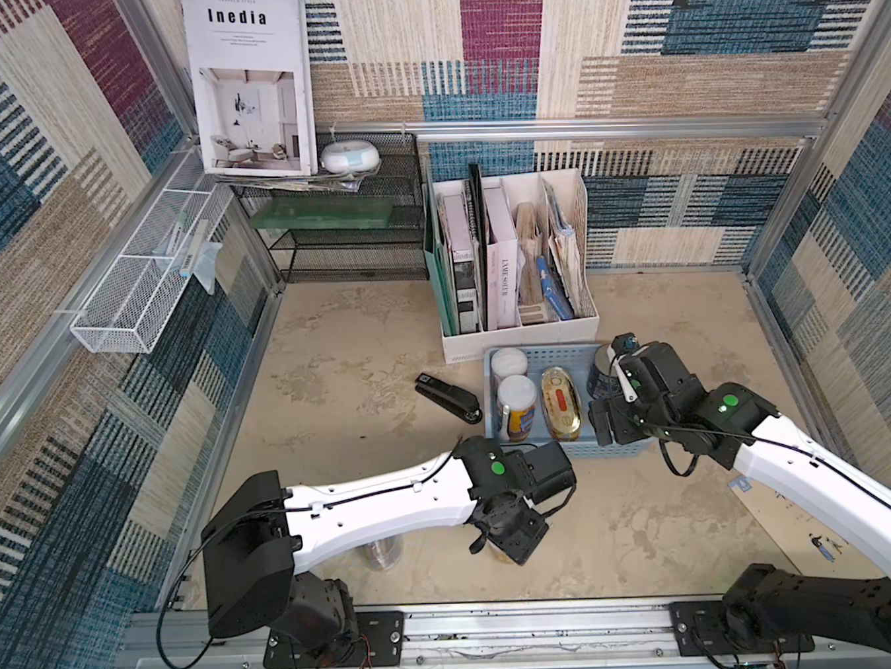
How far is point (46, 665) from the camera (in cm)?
62.6
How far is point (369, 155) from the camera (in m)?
0.890
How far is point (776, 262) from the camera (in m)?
1.184
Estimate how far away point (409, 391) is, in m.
1.026
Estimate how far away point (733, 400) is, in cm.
54.2
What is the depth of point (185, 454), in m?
0.910
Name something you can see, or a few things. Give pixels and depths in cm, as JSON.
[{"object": "white round device", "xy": [339, 156], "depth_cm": 89.7}, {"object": "Inedia magazine", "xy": [254, 71], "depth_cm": 78.3}, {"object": "green cutting mat", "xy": [281, 213], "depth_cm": 99.4}, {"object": "green folder", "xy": [440, 265], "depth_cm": 86.7}, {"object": "white wire basket", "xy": [123, 313], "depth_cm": 71.1}, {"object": "white file organizer box", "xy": [518, 254], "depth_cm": 95.8}]
